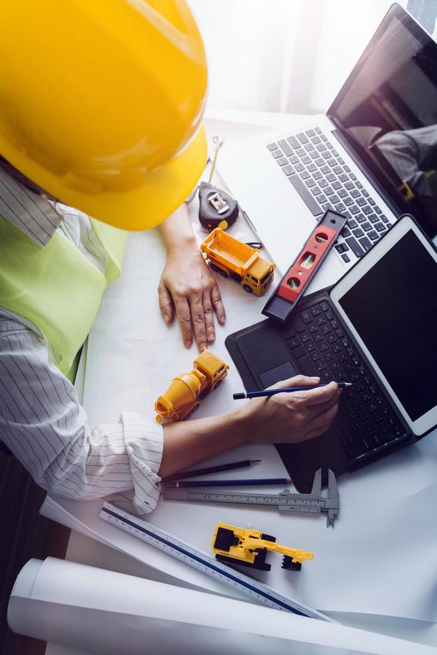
measured depth of the metal ruler @ [204, 563] (metres): 0.86
the sharpened pencil @ [226, 483] range from camera (metres): 0.90
the vernier caliper @ [272, 499] z-depth (metres): 0.89
sensor-to-black keyboard @ [343, 365] distance (metres): 0.96
the point at [104, 258] range from camera (metres): 1.02
farther object (the point at [418, 479] | the point at [396, 147]): point at [396, 147]
